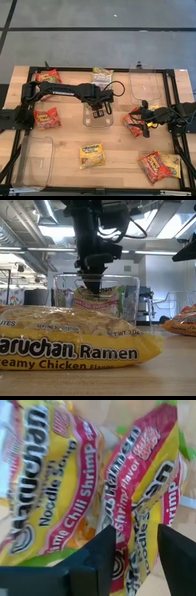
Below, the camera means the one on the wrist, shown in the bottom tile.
1. What translation, sideways and vertical only, points the jaws at the green-edged Lime Chili Shrimp packet located at (143, 493)?
1. right 0 in, down 1 in
2. right 0 in, up 1 in
2
